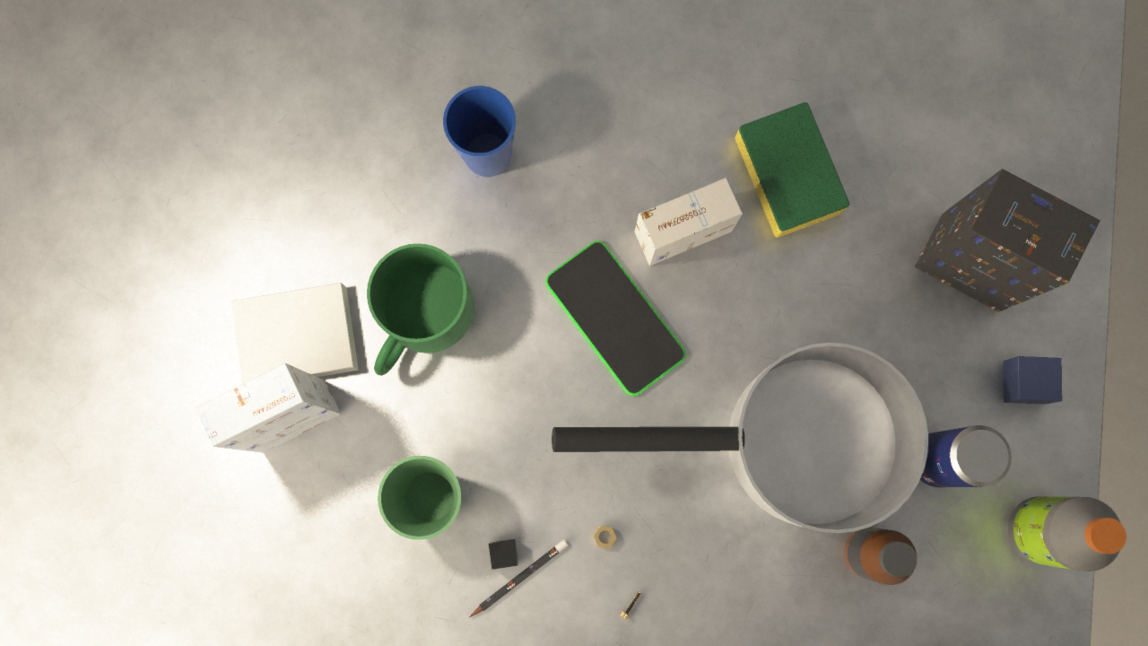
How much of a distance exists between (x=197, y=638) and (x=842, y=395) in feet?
2.168

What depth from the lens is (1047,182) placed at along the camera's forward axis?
122.6 cm

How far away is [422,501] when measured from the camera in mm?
1179

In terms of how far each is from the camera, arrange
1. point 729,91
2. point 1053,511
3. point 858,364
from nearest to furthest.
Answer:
1. point 1053,511
2. point 858,364
3. point 729,91

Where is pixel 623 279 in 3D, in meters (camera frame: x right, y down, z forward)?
(0.049, -0.043, 1.204)

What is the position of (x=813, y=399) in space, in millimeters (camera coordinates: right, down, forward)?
(233, 75, 1192)

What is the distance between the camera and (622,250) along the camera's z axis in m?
1.216

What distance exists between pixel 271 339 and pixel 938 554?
0.672 meters

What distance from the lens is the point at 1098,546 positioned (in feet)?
3.379

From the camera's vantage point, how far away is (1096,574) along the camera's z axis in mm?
2086

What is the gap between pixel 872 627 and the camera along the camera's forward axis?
1167 millimetres

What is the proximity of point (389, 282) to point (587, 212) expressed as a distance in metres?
0.207

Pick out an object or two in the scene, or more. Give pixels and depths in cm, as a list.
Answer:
- box (687,221): 113.6 cm
- phone (615,318): 119.9 cm

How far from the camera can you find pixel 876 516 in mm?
1104

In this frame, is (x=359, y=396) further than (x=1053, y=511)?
Yes

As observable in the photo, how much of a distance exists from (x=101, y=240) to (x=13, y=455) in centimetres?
22.6

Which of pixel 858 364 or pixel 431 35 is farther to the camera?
pixel 431 35

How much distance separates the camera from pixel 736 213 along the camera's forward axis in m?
1.137
